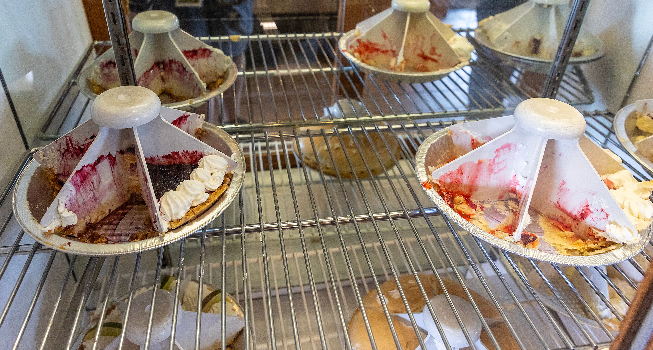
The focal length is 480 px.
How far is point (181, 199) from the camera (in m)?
0.488
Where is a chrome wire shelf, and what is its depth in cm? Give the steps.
Pixel: (320, 81)
Edge pixels: (62, 88), (587, 84)
Apparent size = √((587 - 62)² + (88 - 84)²) = 525 px
Actual size ≈ 88.5 cm
Depth = focal length · actual size / apparent size = 480 · 88.5 / 525 = 80.9 cm
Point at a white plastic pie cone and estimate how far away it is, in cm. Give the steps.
Pixel: (539, 172)
Edge pixels: (437, 168), (629, 221)
Apparent size = √((629 - 437)² + (221 - 168)²) = 199 px
Actual size ≈ 22.2 cm
Depth = focal length · actual size / apparent size = 480 · 22.2 / 199 = 53.5 cm
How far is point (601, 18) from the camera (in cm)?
72.7
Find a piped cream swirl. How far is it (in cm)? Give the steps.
Pixel: (193, 188)
Edge pixels: (162, 217), (224, 159)
Apparent size = √((224 - 162)² + (217 - 159)²) = 85 px
Actual size ≈ 8.9 cm
Depth = focal length · actual size / apparent size = 480 · 8.9 / 85 = 50.3 cm
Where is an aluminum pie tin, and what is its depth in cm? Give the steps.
Pixel: (42, 198)
Edge pixels: (19, 223), (242, 182)
Apparent size = √((242 - 19)² + (223 - 182)²) = 227 px
Actual size ≈ 22.7 cm
Depth = focal length · actual size / apparent size = 480 · 22.7 / 227 = 48.0 cm
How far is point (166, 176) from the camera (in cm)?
53.7
